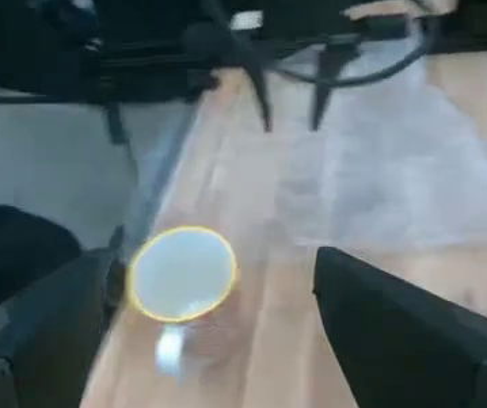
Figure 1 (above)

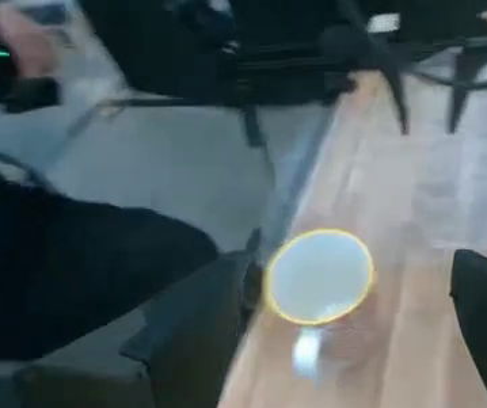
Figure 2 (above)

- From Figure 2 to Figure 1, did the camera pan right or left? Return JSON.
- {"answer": "right"}
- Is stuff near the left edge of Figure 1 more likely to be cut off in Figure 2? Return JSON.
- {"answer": "no"}
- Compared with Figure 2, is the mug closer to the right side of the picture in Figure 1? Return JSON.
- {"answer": "no"}
